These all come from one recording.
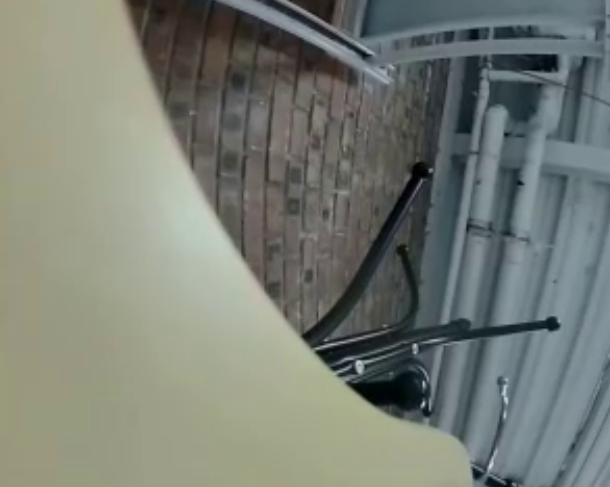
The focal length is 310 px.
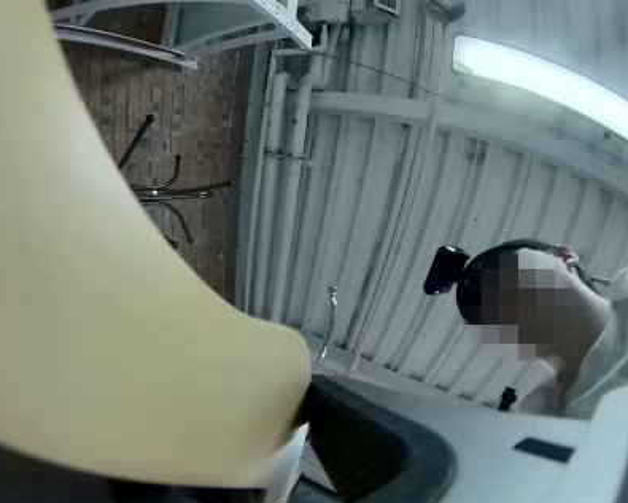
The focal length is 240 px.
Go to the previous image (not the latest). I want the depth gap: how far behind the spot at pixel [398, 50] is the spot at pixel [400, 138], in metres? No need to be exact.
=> 0.38 meters
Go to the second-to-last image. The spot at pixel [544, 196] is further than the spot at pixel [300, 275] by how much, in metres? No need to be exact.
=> 0.35 meters
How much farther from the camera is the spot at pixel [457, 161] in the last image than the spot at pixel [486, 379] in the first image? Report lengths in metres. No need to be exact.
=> 0.28 meters
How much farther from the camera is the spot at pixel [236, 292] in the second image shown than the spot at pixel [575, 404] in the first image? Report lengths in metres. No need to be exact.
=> 0.92 meters
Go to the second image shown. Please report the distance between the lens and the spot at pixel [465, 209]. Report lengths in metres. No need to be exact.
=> 1.45 meters
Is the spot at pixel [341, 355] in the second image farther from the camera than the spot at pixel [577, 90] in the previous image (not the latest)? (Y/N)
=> Y
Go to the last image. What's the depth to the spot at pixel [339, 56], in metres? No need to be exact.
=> 1.45 meters
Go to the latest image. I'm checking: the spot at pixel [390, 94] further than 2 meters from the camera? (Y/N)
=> N
